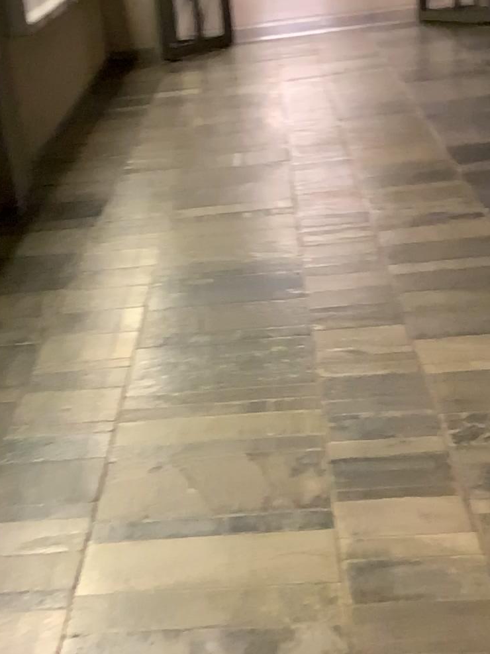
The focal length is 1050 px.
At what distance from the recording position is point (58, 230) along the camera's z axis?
4751mm

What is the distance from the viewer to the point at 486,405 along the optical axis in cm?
290

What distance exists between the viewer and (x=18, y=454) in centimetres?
287

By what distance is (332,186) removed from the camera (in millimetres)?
4949

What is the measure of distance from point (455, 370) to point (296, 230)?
1.47 meters

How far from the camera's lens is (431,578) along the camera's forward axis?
222 cm

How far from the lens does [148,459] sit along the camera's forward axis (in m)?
2.78

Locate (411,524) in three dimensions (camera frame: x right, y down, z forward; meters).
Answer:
(0.38, 0.45, 2.42)

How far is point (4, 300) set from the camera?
4015 mm

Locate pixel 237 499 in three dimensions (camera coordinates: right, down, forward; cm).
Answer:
(-2, 42, 257)

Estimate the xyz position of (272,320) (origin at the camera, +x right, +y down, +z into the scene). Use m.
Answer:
(0.09, -0.02, 3.59)

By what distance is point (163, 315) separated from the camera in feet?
12.2

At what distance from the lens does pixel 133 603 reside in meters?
2.22
